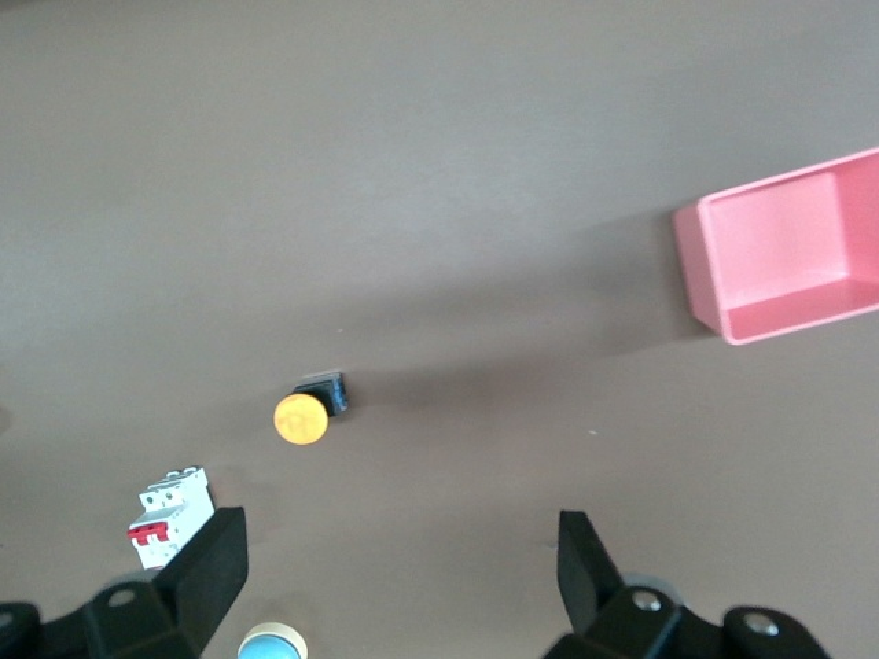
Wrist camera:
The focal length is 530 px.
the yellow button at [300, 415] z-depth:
38.9 centimeters
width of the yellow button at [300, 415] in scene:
4.0 centimeters
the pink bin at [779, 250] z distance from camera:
44.3 centimeters
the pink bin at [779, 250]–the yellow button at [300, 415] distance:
41.2 centimeters
